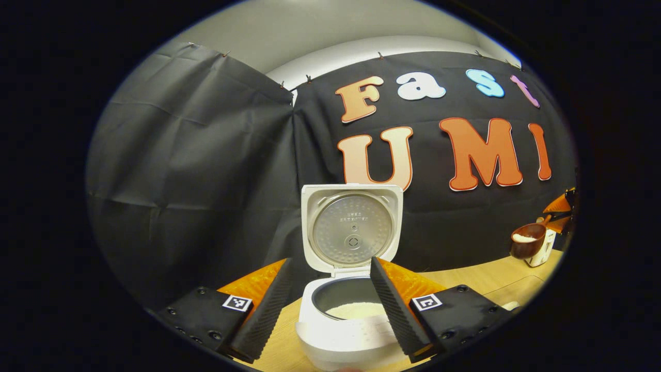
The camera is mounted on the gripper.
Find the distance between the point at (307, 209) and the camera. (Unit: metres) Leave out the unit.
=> 0.368
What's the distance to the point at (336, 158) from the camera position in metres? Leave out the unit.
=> 0.827
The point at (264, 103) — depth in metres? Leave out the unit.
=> 0.839
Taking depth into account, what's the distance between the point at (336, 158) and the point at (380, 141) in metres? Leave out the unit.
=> 0.248
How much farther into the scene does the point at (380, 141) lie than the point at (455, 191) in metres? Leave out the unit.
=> 0.173
